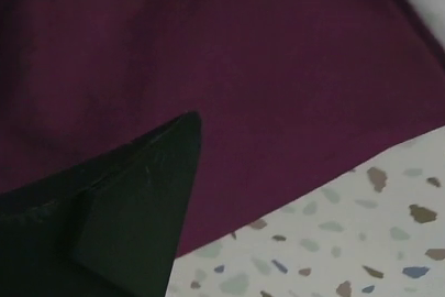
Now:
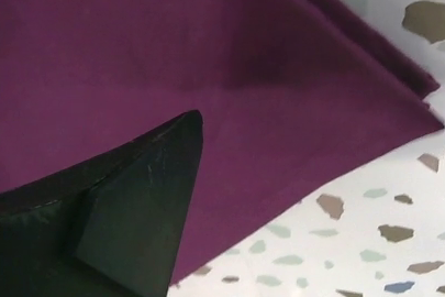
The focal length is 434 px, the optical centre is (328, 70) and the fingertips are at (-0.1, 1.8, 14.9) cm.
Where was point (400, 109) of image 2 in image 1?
[444, 97]
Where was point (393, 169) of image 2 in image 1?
[431, 152]
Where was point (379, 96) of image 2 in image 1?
[431, 87]
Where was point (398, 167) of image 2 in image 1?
[435, 150]
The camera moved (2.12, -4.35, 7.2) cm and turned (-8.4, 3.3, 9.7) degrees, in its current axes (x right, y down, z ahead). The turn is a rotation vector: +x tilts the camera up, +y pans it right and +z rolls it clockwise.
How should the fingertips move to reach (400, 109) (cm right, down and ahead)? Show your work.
Same point in image 1: (444, 97)
Lens distortion: small
With the camera's turn undone = (444, 97) rotated by (8.4, -3.3, -9.7) degrees = (416, 16)
Shift in y = 16 - 109 = -93 px
Pixels from centre = 16 - 70 = -54 px
Depth = (focal length · move down - pixels from centre · move ahead) / shift = (434 · (-4.35) - (-54) · 7.2) / (-93) = (-1887.9 - (-388.8)) / (-93) = -1499.1 / (-93) = 16.1 cm
Right of the camera = (x - centre x) · depth / focal length = (400 - 328) · 16.1 / 434 = 2.7 cm
Down from the camera = (y - centre y) · depth / focal length = (109 - 70) · 16.1 / 434 = 1.4 cm
From the fingertips = (right, down, depth) - fingertips = (2.7, 1.4, 16.1) - (-0.1, 1.8, 14.9) = (2.8, -0.4, 1.2) cm
Between the fingers? maybe
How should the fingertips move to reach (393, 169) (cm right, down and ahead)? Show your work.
Same point in image 1: (431, 152)
Lens distortion: small
With the camera's turn undone = (431, 152) rotated by (8.4, -3.3, -9.7) degrees = (410, 71)
Shift in y = 71 - 169 = -98 px
Pixels from centre = 71 - 70 = 1 px
Depth = (focal length · move down - pixels from centre · move ahead) / shift = (434 · (-4.35) - 1 · 7.2) / (-98) = (-1887.9 - 7.2) / (-98) = -1895.1 / (-98) = 19.3 cm
Right of the camera = (x - centre x) · depth / focal length = (393 - 328) · 19.3 / 434 = 2.9 cm
Down from the camera = (y - centre y) · depth / focal length = (169 - 70) · 19.3 / 434 = 4.4 cm
From the fingertips = (right, down, depth) - fingertips = (2.9, 4.4, 19.3) - (-0.1, 1.8, 14.9) = (3.0, 2.6, 4.4) cm
Between the fingers? no
